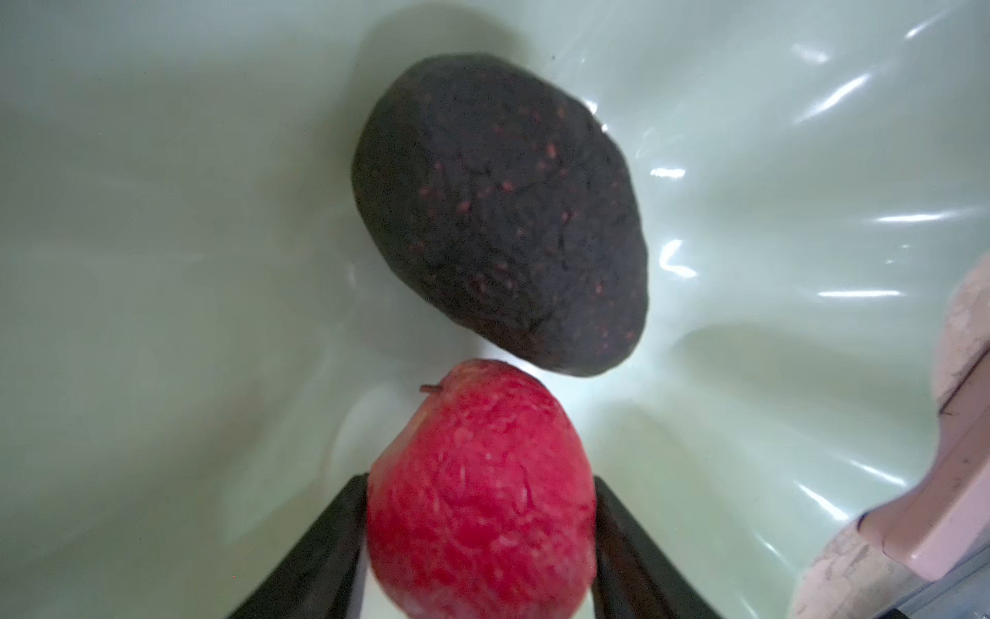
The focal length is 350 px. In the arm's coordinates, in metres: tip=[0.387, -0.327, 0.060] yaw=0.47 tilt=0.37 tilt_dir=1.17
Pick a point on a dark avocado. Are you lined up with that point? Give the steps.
Dark avocado: at (498, 214)
Spot straight below the gripper: (473, 499)
Offset right in the picture ≈ 0.002 m
Offset up in the picture ≈ 0.071 m
Picture right, in the arm's axes = (cos(yaw), sin(yaw)) = (cos(0.47), sin(0.47)) = (0.892, 0.453)
Picture up, in the arm's axes = (-sin(yaw), cos(yaw)) = (-0.453, 0.892)
Move = offset right × picture right + offset up × picture up = 0.002 × (0.892, 0.453) + 0.071 × (-0.453, 0.892) = (-0.030, 0.064) m
New position = tip + move = (0.387, -0.327) + (-0.030, 0.064) = (0.357, -0.263) m
Distance to move = √((-0.030)² + 0.064²) = 0.071 m
Lined up (within 0.02 m)? 0.071 ≥ 0.02, so no
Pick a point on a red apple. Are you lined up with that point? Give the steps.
Red apple: at (482, 498)
Spot straight below the gripper: (473, 499)
Offset right in the picture ≈ -0.003 m
Offset up in the picture ≈ 0.017 m
Picture right, in the arm's axes = (cos(yaw), sin(yaw)) = (cos(0.47), sin(0.47)) = (0.892, 0.453)
Picture up, in the arm's axes = (-sin(yaw), cos(yaw)) = (-0.453, 0.892)
Move = offset right × picture right + offset up × picture up = -0.003 × (0.892, 0.453) + 0.017 × (-0.453, 0.892) = (-0.010, 0.014) m
New position = tip + move = (0.387, -0.327) + (-0.010, 0.014) = (0.377, -0.313) m
Distance to move = √((-0.010)² + 0.014²) = 0.017 m
Lined up (within 0.02 m)? 0.017 < 0.02, so yes
